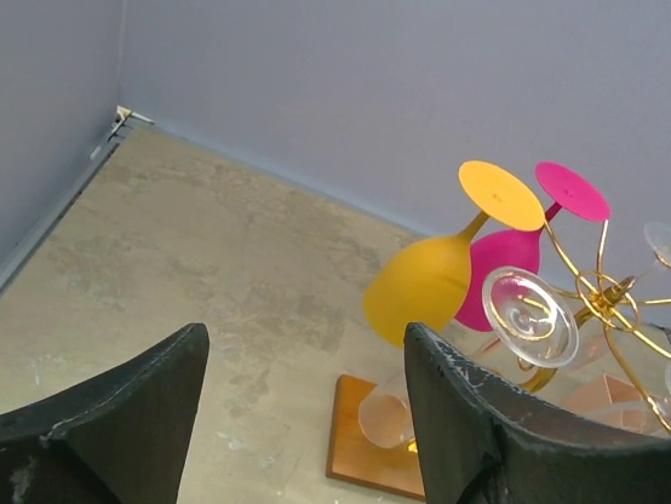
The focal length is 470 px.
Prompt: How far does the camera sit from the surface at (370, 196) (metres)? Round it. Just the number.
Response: 0.85

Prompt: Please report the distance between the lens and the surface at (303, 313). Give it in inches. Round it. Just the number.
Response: 25

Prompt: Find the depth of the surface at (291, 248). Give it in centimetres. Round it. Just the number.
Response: 71

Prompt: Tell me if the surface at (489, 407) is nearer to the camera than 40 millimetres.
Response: No.

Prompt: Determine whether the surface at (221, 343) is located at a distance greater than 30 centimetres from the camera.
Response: Yes.

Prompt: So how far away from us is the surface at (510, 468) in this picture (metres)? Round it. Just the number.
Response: 0.07

